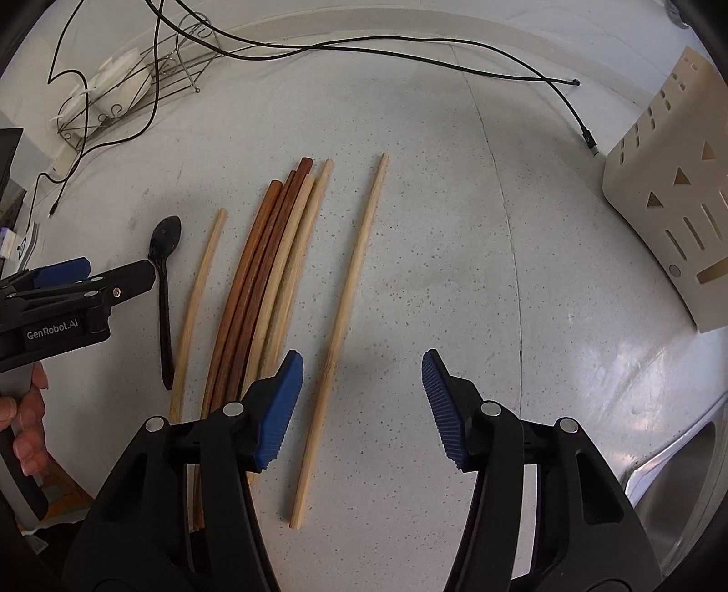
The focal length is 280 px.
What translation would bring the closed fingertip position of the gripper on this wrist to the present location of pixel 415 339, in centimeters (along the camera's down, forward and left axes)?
(-0.9, 1.4, -2.7)

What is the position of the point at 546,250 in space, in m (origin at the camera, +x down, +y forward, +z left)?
(-0.024, 0.152, -0.119)

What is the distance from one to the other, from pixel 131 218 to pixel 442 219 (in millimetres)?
258

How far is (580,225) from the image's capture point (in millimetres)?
155

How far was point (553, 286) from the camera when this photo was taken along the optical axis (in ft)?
0.477

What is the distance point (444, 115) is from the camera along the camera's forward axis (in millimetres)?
186

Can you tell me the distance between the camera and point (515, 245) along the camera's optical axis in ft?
0.505

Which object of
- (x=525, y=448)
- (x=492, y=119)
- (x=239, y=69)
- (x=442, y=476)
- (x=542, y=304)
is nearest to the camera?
(x=525, y=448)

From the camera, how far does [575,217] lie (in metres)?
0.157

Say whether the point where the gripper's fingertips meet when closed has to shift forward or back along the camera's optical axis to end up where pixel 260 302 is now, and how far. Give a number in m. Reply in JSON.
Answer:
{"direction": "forward", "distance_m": 0.021}

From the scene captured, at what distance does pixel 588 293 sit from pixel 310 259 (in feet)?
0.605

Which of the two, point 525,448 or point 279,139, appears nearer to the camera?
point 525,448

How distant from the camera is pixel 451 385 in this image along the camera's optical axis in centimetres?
8.9

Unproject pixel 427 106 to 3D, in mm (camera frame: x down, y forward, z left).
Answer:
(-147, 189, -53)

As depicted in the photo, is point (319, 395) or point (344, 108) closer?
point (319, 395)

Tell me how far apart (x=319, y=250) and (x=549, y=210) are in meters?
0.160

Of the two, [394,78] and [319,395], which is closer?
[319,395]

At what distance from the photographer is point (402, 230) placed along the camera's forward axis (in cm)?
16.1

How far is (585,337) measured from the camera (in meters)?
0.135

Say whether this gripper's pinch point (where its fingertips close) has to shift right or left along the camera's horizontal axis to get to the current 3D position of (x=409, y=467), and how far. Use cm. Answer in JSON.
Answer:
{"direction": "right", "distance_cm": 2.4}

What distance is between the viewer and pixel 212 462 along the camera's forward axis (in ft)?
0.166

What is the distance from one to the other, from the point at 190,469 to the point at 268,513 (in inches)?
2.31

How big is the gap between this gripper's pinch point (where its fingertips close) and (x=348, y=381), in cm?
1.8

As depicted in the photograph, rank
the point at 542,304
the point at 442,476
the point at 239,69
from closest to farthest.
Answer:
the point at 442,476
the point at 542,304
the point at 239,69

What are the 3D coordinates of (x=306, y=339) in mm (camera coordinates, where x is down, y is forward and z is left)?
(28, 147, 30)

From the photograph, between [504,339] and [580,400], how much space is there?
7.3cm

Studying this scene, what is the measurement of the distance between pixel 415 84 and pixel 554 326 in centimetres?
22.5
